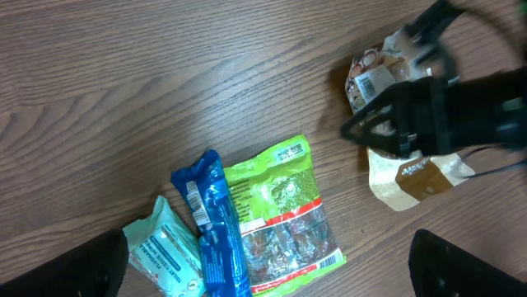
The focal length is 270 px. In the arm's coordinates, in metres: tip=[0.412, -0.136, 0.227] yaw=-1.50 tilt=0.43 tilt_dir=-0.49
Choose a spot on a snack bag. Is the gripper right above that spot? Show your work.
Snack bag: at (163, 256)
Spot straight below the gripper: (219, 162)
Offset right in the picture ≈ -0.060 m
Offset up in the picture ≈ -0.098 m
Picture right, in the arm's axes = (cos(yaw), sin(yaw)) = (cos(-1.50), sin(-1.50)) = (0.071, -0.997)
Picture up, in the arm's axes = (-sin(yaw), cos(yaw)) = (0.997, 0.071)
Move = offset right * picture right + offset up * picture up = -0.060 * (0.071, -0.997) + (-0.098) * (0.997, 0.071) = (-0.102, 0.053) m
New position = tip + move = (0.412, -0.136) + (-0.102, 0.053) = (0.310, -0.083) m
Distance to move = sqrt((-0.102)^2 + 0.053^2) = 0.115 m
Lined up (within 0.02 m)? 0.115 >= 0.02, so no
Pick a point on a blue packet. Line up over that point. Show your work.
Blue packet: at (198, 181)
Spot straight below the gripper: (219, 162)
Offset right in the picture ≈ -0.022 m
Offset up in the picture ≈ -0.018 m
Picture right, in the arm's axes = (cos(yaw), sin(yaw)) = (cos(-1.50), sin(-1.50)) = (0.071, -0.997)
Picture up, in the arm's axes = (-sin(yaw), cos(yaw)) = (0.997, 0.071)
Move = offset right * picture right + offset up * picture up = -0.022 * (0.071, -0.997) + (-0.018) * (0.997, 0.071) = (-0.020, 0.021) m
New position = tip + move = (0.412, -0.136) + (-0.020, 0.021) = (0.392, -0.115) m
Distance to move = sqrt((-0.020)^2 + 0.021^2) = 0.029 m
Already lined up (within 0.02 m)? 0.029 >= 0.02, so no
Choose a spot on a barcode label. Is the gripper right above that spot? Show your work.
Barcode label: at (293, 151)
Spot straight below the gripper: (219, 162)
Offset right in the picture ≈ 0.092 m
Offset up in the picture ≈ 0.009 m
Picture right, in the arm's axes = (cos(yaw), sin(yaw)) = (cos(-1.50), sin(-1.50)) = (0.071, -0.997)
Picture up, in the arm's axes = (-sin(yaw), cos(yaw)) = (0.997, 0.071)
Move = offset right * picture right + offset up * picture up = 0.092 * (0.071, -0.997) + 0.009 * (0.997, 0.071) = (0.016, -0.091) m
New position = tip + move = (0.412, -0.136) + (0.016, -0.091) = (0.428, -0.227) m
Distance to move = sqrt(0.016^2 + (-0.091)^2) = 0.092 m
Lined up (within 0.02 m)? 0.092 >= 0.02, so no
